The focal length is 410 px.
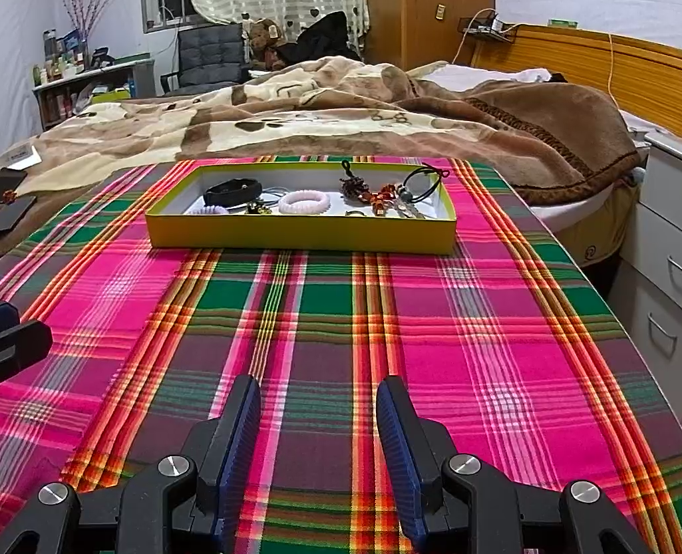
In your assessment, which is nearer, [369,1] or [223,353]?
[223,353]

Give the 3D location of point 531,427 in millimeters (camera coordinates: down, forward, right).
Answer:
(81, 196, 105)

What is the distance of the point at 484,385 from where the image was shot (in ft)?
0.737

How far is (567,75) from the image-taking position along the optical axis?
1315 millimetres

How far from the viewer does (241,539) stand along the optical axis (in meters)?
0.145

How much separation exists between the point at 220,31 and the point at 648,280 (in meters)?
2.649

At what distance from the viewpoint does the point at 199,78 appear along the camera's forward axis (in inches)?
90.59

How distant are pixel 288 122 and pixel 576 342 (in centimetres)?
90.6

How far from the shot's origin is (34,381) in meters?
0.210

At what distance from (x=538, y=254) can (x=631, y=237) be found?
66.2 cm

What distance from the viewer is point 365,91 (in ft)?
4.380

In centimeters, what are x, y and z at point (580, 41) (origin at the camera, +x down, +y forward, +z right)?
(-91.4, 119.9, 94.7)

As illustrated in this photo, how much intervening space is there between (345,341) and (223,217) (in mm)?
162

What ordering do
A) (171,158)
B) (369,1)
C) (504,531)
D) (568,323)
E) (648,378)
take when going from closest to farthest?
1. (504,531)
2. (648,378)
3. (568,323)
4. (171,158)
5. (369,1)

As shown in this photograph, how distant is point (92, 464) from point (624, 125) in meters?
1.085

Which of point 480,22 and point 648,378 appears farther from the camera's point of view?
point 480,22

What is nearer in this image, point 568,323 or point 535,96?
point 568,323

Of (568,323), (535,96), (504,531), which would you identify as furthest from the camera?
(535,96)

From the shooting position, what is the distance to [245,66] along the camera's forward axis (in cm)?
237.0

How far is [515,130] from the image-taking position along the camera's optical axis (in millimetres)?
936

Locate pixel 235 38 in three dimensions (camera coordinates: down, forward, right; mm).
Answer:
(-1562, 2280, -659)

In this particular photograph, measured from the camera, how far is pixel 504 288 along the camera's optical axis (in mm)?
307

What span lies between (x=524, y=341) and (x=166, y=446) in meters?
0.230
